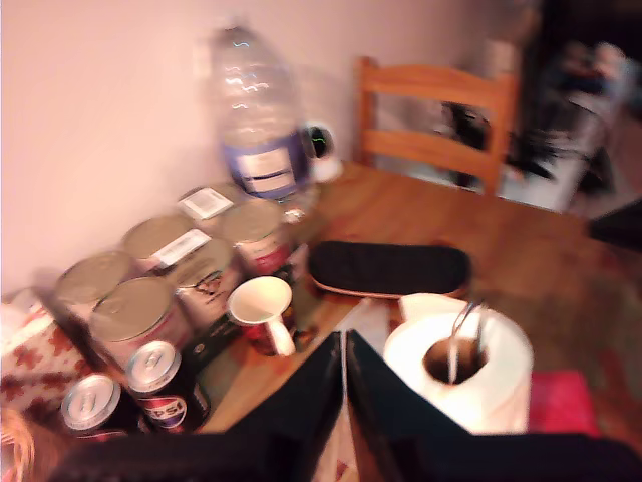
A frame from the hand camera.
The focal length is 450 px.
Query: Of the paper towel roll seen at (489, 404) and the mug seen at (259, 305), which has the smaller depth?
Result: The paper towel roll
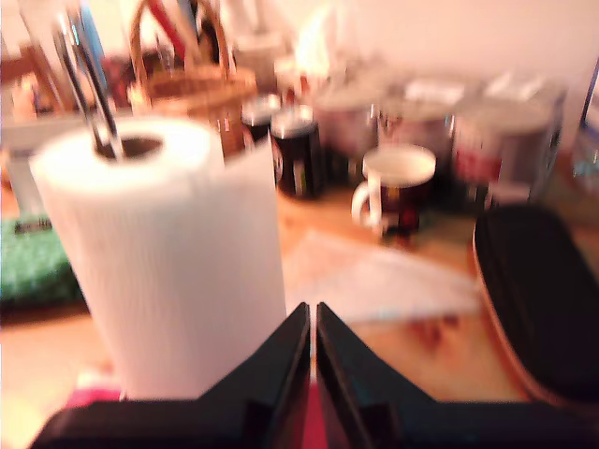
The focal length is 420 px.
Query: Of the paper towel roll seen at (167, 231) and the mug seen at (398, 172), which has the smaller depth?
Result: The paper towel roll
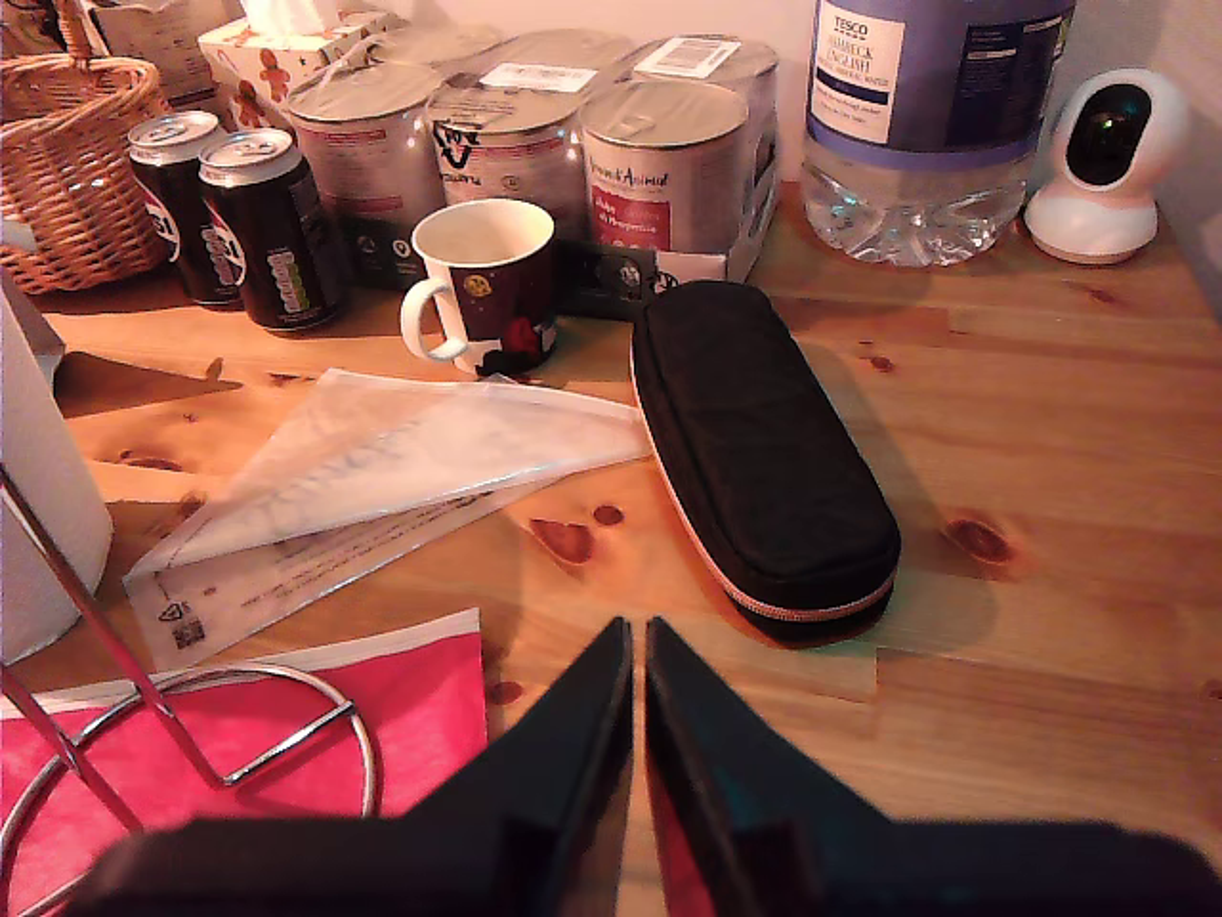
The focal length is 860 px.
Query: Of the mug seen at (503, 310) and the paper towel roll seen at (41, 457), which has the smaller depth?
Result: The paper towel roll
